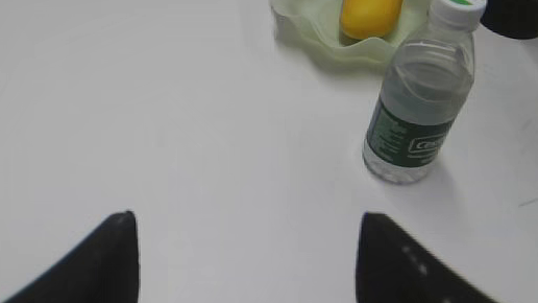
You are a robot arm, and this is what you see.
### do i go right to grab the bottle at (428, 83)?
Yes

### Tool tip moves 56 cm along its heading. Still short of the bottle at (428, 83) afterwards?
No

